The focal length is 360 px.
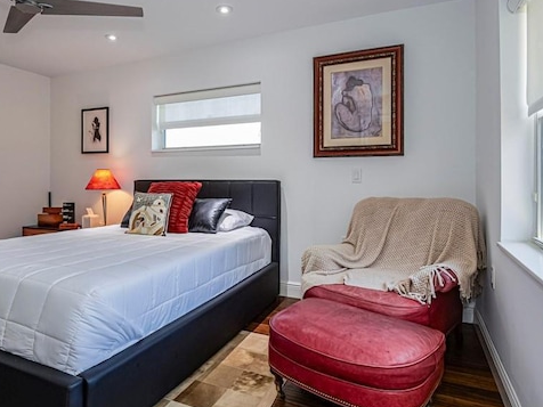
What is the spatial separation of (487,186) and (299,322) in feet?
4.93

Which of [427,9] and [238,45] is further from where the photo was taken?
[238,45]

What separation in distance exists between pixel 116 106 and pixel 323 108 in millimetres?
2526

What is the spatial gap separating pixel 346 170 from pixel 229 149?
1181 millimetres

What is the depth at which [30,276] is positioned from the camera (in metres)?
1.57

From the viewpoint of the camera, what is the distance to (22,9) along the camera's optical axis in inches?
75.7

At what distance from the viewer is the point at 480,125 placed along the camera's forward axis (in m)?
2.57

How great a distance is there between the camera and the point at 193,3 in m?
2.71

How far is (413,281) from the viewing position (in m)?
2.03

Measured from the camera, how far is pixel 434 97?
2.89m

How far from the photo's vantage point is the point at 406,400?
59.1 inches

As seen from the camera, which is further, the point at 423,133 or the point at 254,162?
the point at 254,162

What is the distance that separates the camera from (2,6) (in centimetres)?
266

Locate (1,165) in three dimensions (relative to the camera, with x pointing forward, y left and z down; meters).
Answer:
(4.08, 3.19, -0.45)

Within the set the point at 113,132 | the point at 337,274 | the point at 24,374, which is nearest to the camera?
the point at 24,374

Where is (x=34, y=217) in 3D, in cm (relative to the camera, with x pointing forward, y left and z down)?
(453, 307, 17)

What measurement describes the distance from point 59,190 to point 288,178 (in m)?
3.21

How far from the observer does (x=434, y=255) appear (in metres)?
2.42

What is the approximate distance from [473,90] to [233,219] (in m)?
2.16

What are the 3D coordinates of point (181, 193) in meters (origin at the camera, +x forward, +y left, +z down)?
(3.16, 0.80, -0.10)

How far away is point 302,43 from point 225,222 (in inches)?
69.9

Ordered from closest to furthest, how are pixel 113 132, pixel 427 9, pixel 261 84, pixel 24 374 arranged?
pixel 24 374 < pixel 427 9 < pixel 261 84 < pixel 113 132

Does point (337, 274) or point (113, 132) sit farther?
point (113, 132)
